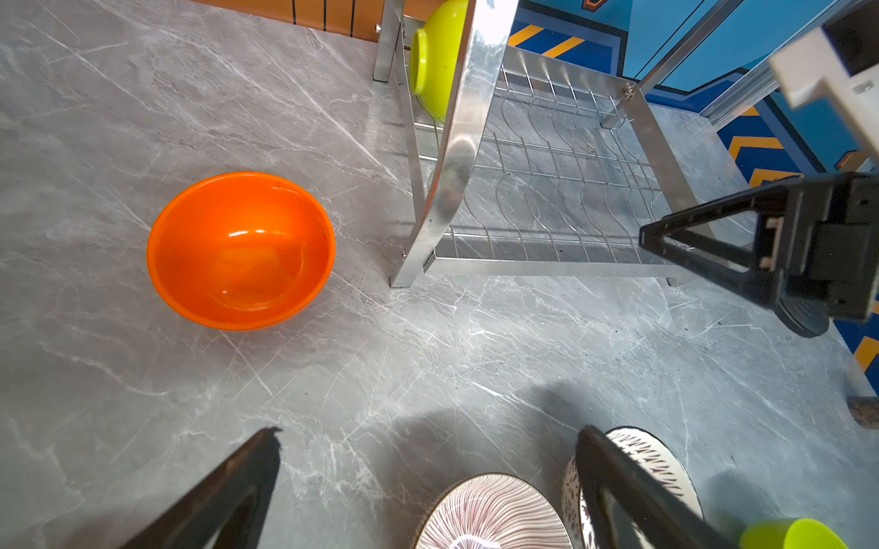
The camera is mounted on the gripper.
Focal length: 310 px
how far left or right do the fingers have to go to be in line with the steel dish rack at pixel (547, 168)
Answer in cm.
From here, 16.3cm to the right.
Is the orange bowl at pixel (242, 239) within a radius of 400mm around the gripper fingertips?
Yes
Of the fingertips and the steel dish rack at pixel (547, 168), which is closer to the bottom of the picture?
The fingertips are nearer the bottom of the picture than the steel dish rack at pixel (547, 168).
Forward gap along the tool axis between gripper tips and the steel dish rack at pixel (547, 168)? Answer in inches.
About 14.8in, forward only.
